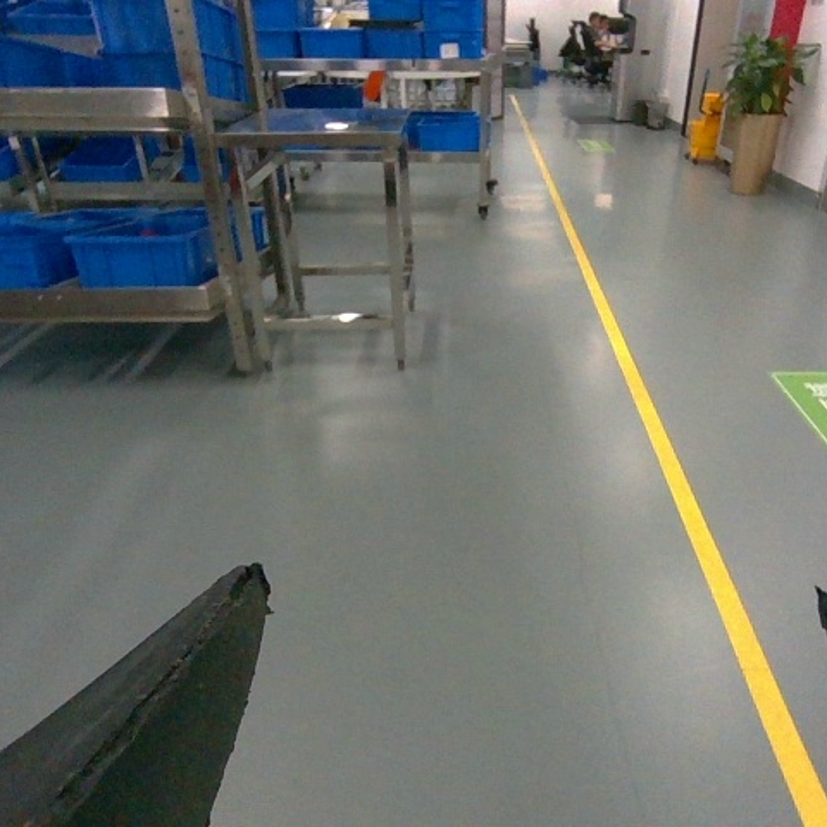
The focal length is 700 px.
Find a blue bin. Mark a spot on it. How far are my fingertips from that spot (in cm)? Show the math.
Where the fingertips would meet: at (540, 584), depth ≈ 10.1 cm
Blue bin: at (161, 250), depth ≈ 204.5 cm
Forward = object depth - fingertip depth = 204.5 - 10.1 = 194.4 cm
Right of the fingertips ≈ -94.9 cm
Down from the fingertips ≈ -54.9 cm
Straight-line distance = √(forward² + right² + down²) = √(194.4² + (-94.9)² + (-54.9)²) = 223.2 cm
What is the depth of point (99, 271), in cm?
207.3
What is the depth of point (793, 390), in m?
2.327
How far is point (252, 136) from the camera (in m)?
2.017
